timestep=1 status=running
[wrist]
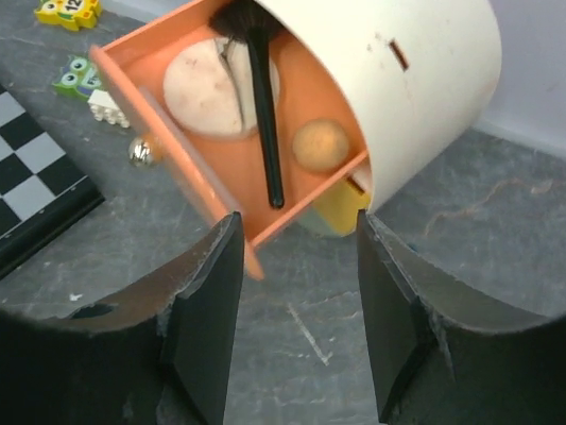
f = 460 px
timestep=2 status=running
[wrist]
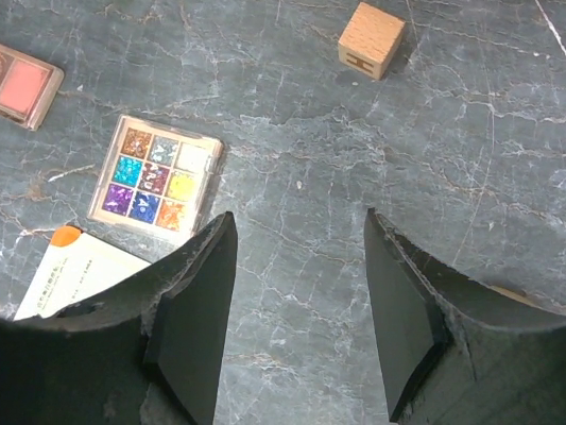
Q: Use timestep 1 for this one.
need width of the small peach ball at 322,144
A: 4.0 centimeters
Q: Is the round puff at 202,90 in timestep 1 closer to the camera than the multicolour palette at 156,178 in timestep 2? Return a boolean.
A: false
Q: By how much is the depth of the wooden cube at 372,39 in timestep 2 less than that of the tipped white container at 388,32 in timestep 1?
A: 4.9 centimeters
